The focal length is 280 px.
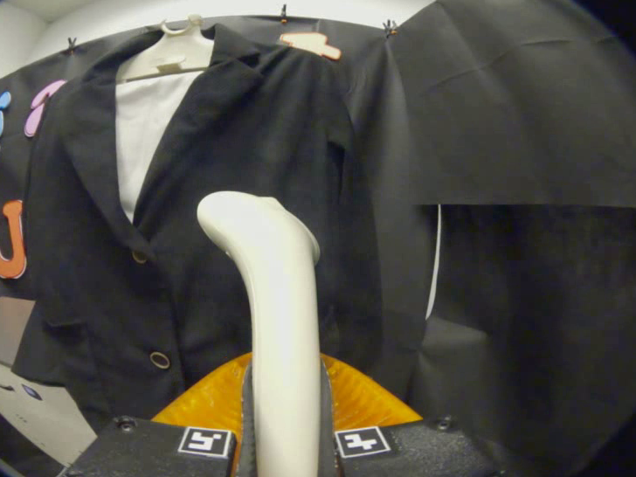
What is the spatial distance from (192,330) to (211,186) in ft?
0.528

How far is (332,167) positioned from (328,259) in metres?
0.107

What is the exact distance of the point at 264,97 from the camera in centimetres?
25.7

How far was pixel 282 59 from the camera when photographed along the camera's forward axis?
0.267 meters

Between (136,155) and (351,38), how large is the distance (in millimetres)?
900

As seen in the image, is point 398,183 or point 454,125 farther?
point 398,183

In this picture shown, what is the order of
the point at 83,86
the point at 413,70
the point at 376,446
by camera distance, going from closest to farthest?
the point at 376,446 < the point at 83,86 < the point at 413,70

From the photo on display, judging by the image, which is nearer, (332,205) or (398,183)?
(332,205)

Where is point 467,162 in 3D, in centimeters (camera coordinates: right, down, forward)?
(34.6, -19.7, 55.5)

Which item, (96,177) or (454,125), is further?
(454,125)

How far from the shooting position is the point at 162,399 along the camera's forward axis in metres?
0.221

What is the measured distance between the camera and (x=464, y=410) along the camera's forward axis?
589 mm

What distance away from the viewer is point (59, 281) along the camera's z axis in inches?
7.86

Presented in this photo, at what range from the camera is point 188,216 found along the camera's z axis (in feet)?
0.803

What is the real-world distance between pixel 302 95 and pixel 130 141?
0.197 metres

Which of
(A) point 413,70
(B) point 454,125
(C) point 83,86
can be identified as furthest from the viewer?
(A) point 413,70

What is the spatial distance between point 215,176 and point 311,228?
109 millimetres

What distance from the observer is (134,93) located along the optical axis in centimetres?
23.3

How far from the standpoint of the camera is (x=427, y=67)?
60.5 centimetres

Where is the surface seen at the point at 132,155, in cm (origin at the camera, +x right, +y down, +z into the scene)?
(-19.4, -10.4, 23.8)

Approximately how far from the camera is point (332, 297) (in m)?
0.284

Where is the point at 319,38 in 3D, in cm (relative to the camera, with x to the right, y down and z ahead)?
(2.7, -73.9, 68.1)

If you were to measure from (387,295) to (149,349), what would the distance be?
702mm
